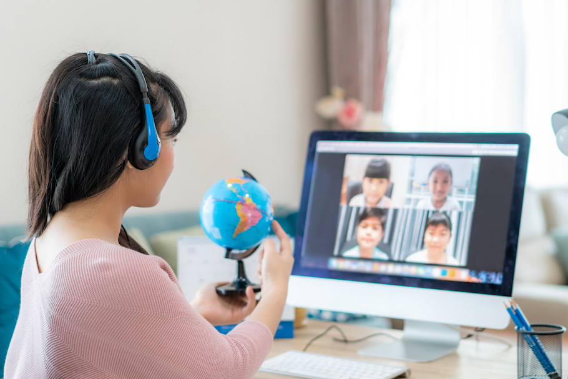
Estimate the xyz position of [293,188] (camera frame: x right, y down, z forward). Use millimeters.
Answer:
(48, -3, 3551)

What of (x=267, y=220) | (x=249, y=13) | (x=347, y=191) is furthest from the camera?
(x=249, y=13)

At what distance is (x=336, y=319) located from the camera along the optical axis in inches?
106

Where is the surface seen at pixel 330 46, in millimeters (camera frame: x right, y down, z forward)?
(228, -698, 3550)

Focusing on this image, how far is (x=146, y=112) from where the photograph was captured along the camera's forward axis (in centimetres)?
104

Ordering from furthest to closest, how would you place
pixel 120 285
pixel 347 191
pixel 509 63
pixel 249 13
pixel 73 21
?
pixel 509 63, pixel 249 13, pixel 73 21, pixel 347 191, pixel 120 285

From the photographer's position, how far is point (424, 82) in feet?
12.6

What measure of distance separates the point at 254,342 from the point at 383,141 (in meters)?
0.66

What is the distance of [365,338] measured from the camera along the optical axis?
1673mm

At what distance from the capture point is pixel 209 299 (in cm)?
136

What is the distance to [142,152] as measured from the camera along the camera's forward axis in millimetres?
1037

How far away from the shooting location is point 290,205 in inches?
139

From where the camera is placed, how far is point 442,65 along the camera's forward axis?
388 cm

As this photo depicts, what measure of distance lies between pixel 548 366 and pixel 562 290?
5.20 ft

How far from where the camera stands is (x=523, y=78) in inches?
162

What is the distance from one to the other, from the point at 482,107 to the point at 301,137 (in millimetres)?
1129

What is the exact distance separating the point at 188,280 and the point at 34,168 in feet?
2.29

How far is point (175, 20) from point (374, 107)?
3.62ft

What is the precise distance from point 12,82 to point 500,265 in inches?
68.0

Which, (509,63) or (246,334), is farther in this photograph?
(509,63)

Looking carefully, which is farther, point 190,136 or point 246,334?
point 190,136

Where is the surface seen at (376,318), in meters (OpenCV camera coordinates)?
(0.36, 0.51, 2.82)

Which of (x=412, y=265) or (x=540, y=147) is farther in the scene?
(x=540, y=147)
